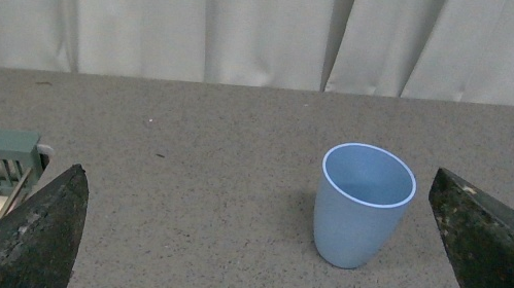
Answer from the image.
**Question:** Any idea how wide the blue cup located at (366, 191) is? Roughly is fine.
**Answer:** 7cm.

